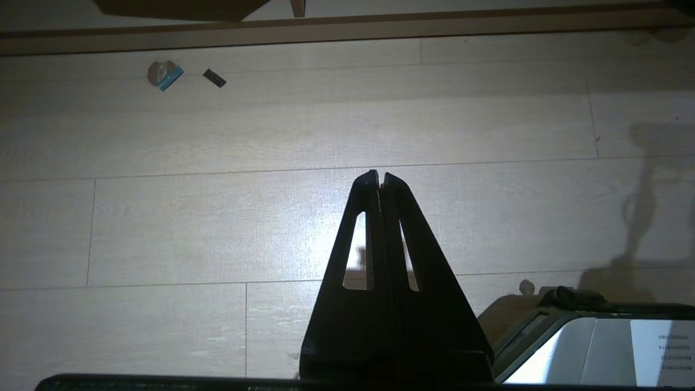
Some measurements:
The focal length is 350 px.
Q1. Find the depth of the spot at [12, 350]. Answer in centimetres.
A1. About 61.6 centimetres

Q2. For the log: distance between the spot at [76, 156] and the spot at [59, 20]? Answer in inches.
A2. About 9.5 inches

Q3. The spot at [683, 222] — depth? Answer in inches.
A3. About 24.3 inches

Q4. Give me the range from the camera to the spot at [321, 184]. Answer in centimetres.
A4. About 64.2 centimetres

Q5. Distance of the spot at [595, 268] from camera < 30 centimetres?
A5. No

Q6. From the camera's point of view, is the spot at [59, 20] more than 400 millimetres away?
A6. Yes

